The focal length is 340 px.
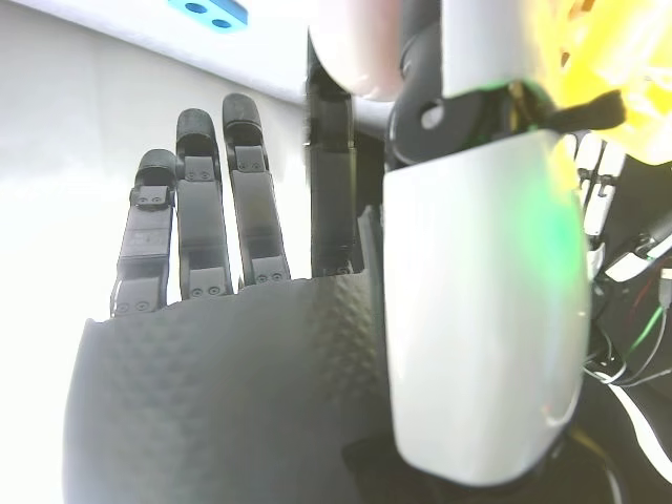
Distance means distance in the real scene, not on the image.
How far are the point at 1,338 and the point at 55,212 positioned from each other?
117 mm

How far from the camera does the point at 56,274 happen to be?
0.293m

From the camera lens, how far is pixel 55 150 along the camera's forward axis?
290 mm

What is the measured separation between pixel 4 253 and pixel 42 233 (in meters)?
0.032

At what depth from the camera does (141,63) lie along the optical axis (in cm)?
34.7

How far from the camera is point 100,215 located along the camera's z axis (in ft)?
1.048

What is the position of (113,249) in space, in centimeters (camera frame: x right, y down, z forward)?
(-22.5, -2.1, 32.9)

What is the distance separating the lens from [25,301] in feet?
0.908

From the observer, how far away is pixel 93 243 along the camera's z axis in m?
0.316

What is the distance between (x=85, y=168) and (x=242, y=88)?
0.233 m

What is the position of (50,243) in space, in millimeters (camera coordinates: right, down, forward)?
(-260, -25, 290)

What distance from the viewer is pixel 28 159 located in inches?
10.87

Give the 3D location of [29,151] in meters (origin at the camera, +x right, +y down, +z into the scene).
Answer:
(-0.270, -0.105, 0.277)

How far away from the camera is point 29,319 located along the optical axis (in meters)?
0.279

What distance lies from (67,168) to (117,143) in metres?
0.054

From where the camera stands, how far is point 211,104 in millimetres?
410

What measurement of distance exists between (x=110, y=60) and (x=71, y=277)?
0.223m
